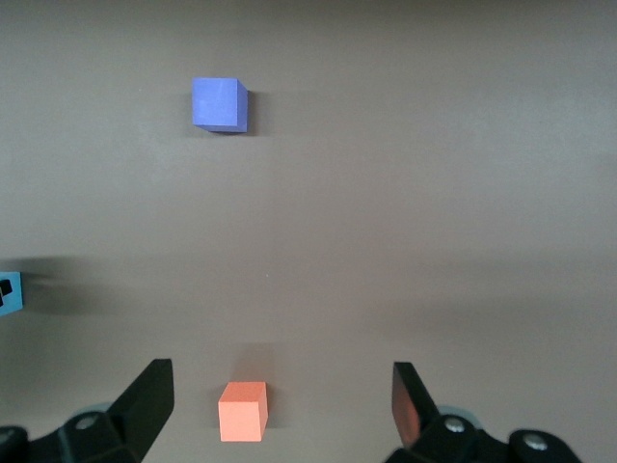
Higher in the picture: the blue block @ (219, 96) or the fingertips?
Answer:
the blue block @ (219, 96)
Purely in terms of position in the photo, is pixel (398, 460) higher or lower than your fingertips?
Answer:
lower
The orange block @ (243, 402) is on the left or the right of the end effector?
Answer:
left
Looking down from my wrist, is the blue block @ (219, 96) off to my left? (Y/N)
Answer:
Y
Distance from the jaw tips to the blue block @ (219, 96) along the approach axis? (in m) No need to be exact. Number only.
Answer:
0.35
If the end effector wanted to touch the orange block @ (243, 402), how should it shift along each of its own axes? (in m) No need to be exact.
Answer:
left: 0.08; down: 0.23; forward: 0.36
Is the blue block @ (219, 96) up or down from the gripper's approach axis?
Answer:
up
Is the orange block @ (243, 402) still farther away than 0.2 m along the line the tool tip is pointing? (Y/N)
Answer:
Y
